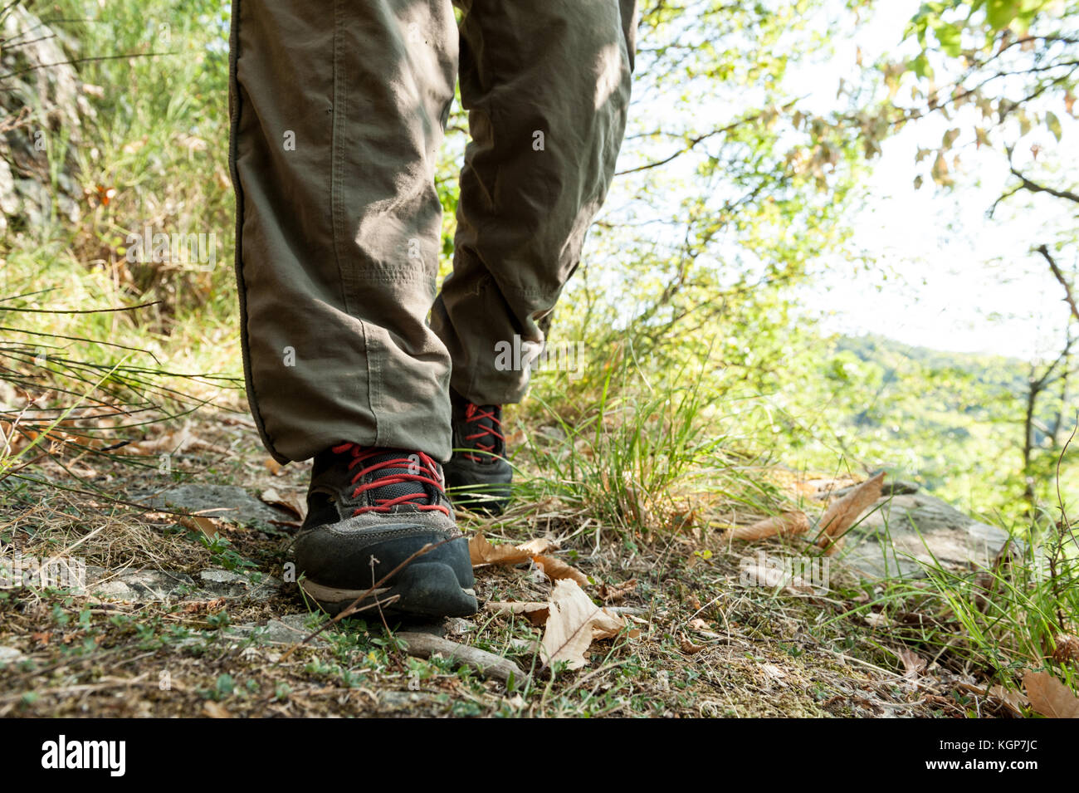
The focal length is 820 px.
**I need to know which of the rock located at (918, 539) and the boot sole located at (402, 595) is farther from the camera. Return JSON.**
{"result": "rock"}

**How far would I have to move to get from the dry stick located at (355, 602) to the boot sole located at (402, 595) in a straight line, in millimetres? Return JSON.**
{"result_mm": 45}

**please estimate depth for the hiking boot located at (383, 536)
[millimetres] Return JSON.**
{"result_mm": 534}

